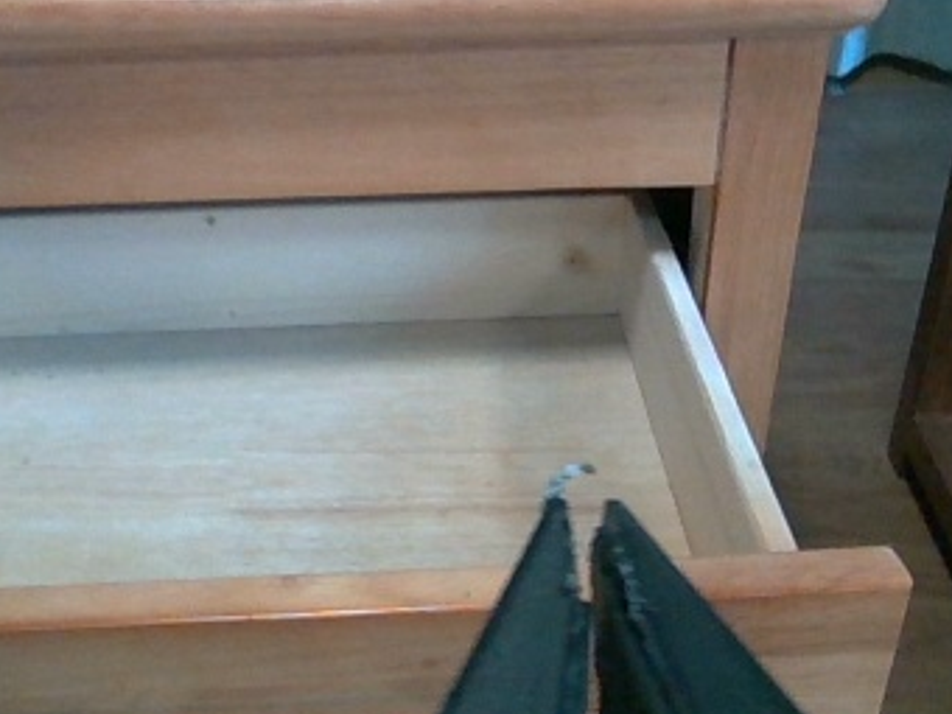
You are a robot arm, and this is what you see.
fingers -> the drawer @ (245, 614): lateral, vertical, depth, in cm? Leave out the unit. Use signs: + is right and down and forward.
(-6.1, 12.9, 11.0)
